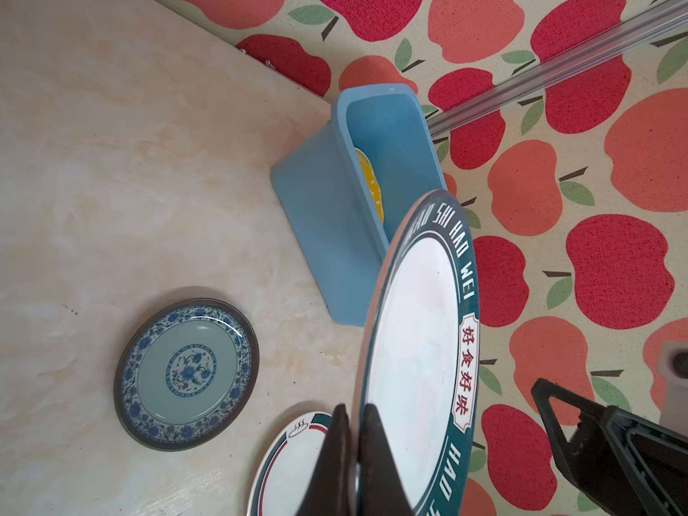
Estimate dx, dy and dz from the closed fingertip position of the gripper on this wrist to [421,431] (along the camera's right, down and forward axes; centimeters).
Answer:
(4.3, 4.6, 7.5)

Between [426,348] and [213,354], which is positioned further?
[213,354]

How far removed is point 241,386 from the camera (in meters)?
0.38

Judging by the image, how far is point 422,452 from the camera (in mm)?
169

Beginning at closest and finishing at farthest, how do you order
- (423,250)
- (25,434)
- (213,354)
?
(423,250) → (25,434) → (213,354)

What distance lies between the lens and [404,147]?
502mm

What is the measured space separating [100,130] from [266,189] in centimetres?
19.8

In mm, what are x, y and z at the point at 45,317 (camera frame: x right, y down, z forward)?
(-269, 50, 272)

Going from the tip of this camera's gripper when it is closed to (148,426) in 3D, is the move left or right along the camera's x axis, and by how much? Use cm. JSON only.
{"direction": "left", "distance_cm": 20.3}

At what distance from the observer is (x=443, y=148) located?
0.72m

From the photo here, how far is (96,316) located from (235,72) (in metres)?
0.36

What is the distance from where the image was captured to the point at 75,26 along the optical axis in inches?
12.23

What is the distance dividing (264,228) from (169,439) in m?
0.26

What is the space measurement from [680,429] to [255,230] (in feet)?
1.54

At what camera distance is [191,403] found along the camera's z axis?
0.34 metres

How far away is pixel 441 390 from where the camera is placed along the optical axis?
195mm

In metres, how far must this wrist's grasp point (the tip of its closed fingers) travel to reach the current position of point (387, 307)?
0.05

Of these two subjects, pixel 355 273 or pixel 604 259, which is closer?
pixel 355 273

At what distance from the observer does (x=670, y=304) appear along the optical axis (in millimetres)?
440

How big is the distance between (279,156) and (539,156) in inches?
20.38

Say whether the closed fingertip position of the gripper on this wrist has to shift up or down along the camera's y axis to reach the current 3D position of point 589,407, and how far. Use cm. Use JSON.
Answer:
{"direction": "down", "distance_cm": 6.8}

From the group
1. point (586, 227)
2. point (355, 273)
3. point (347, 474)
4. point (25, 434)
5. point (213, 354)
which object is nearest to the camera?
point (347, 474)

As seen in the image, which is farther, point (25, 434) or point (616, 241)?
point (616, 241)

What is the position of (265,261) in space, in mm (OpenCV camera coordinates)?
(-117, 4, 437)

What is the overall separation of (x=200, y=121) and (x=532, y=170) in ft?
2.02

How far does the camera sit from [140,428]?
0.982 feet

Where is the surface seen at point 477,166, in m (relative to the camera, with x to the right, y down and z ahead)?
(0.314, -0.202, 0.659)
